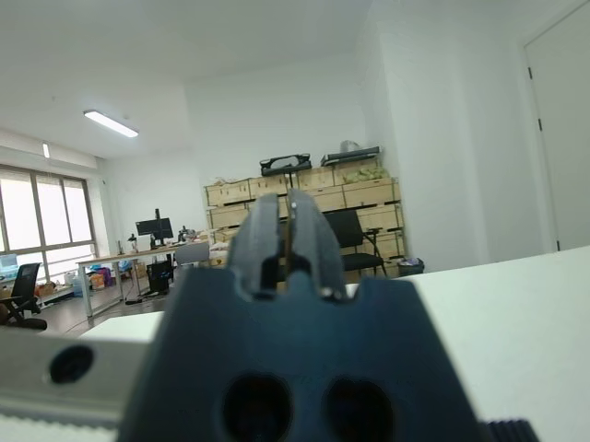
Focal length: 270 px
The segment joining the surface at (481, 251) and the surface at (536, 238) has a length of 56 cm.
The surface at (536, 238) lies at roughly 280 cm from the camera.
Relative to the camera, the surface at (359, 183) sits at a depth of 340 cm.
Measured from the camera, the surface at (568, 122) is 235 cm away.
The distance from the camera to the surface at (362, 209) is 338 cm.
In this image, the depth of the surface at (481, 251) is roughly 289 cm.
The surface at (414, 226) appears at a camera distance of 298 cm.
The distance between the camera and the surface at (301, 117) comes out to 365 cm.
